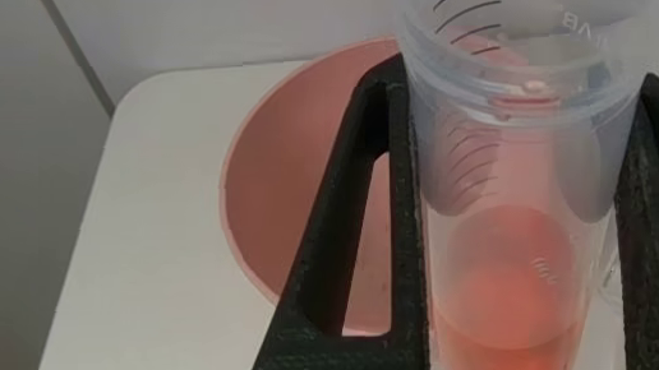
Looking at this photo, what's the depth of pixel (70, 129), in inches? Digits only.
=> 21.8
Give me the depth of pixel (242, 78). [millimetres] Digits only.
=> 484
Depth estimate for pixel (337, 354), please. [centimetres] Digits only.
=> 8.0
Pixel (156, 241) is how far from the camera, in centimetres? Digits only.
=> 43.0
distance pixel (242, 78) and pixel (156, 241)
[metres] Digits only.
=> 0.110
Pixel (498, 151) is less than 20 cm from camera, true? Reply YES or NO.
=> YES
